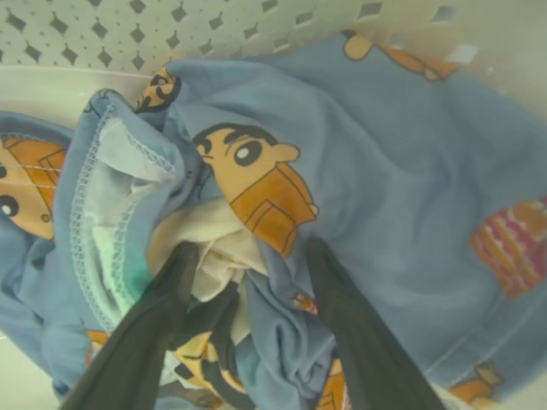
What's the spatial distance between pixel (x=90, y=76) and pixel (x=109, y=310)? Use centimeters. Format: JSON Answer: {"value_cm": 9.2}
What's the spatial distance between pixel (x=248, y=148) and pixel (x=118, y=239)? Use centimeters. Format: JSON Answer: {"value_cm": 4.9}
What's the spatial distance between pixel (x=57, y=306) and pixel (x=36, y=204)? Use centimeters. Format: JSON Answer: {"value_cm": 4.1}
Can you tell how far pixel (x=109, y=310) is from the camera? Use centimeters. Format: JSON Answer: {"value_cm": 9.5}
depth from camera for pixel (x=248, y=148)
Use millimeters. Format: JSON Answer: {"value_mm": 86}
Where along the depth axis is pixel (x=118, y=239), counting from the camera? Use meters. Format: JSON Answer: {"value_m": 0.085}
